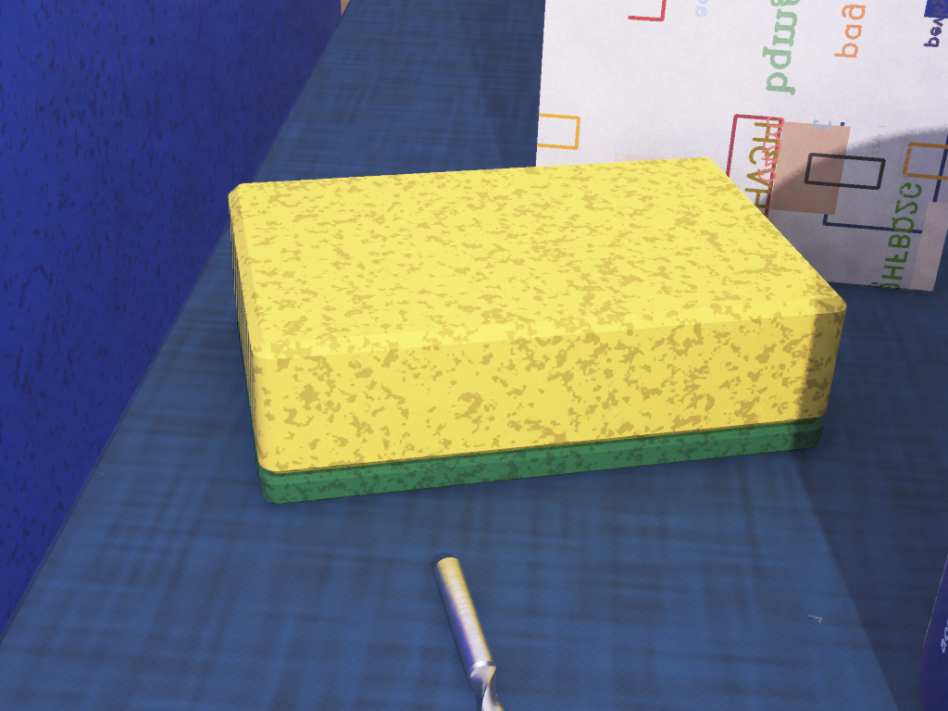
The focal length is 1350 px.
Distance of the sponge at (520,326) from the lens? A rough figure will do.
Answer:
about 0.23 m
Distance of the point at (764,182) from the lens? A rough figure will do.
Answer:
about 0.31 m
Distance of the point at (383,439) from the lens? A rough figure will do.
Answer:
about 0.24 m
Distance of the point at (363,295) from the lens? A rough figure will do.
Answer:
about 0.24 m
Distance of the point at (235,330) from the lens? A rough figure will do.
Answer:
about 0.29 m
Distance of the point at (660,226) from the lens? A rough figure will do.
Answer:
about 0.27 m
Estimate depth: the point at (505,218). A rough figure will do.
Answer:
about 0.27 m
